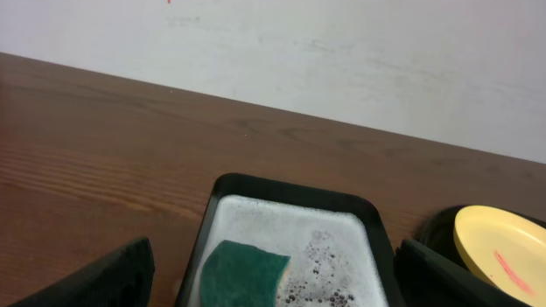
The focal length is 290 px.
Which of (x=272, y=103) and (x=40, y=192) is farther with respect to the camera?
(x=272, y=103)

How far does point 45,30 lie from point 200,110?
0.322m

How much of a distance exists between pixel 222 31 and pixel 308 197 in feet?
1.172

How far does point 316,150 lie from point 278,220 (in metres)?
0.204

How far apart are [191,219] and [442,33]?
0.543m

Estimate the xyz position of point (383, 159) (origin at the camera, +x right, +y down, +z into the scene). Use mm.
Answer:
(201, 11, 513)

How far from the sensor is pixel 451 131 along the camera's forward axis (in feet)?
2.049

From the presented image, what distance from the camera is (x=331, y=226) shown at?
12.72 inches

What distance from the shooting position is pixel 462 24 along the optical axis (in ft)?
1.682

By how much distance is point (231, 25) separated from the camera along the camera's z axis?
0.514 meters

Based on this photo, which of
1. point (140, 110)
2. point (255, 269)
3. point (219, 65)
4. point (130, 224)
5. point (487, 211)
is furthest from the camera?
point (219, 65)

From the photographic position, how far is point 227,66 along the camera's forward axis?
0.554m

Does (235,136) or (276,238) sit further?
(235,136)

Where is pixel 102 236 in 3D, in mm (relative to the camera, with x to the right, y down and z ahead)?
(-159, 78, 265)

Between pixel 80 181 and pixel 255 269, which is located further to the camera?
pixel 80 181

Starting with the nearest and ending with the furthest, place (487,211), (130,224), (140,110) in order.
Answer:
(130,224)
(487,211)
(140,110)

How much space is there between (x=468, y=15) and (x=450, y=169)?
283mm

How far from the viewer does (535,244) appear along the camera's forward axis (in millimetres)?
380

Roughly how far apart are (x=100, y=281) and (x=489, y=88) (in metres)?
0.720

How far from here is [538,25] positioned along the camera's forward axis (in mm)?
517

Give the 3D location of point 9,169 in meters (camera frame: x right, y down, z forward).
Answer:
(-0.288, 0.017, 0.309)

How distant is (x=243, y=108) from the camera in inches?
22.21

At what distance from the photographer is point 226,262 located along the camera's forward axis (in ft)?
0.770
